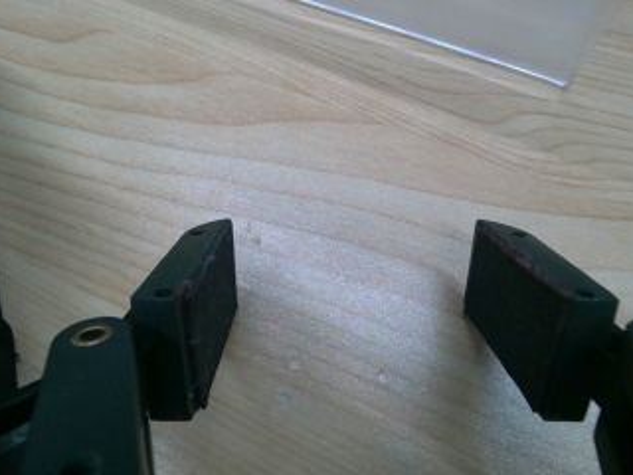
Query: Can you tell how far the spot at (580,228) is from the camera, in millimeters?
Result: 122 mm.
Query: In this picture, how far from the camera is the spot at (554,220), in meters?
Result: 0.123 m.
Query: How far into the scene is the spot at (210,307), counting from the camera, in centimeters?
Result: 7.7 cm.
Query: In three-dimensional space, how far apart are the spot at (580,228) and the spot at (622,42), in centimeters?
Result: 8.3 cm.
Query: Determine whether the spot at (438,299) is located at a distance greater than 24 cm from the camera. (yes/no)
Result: No.
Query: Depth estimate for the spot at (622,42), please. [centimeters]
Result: 15.4 cm.
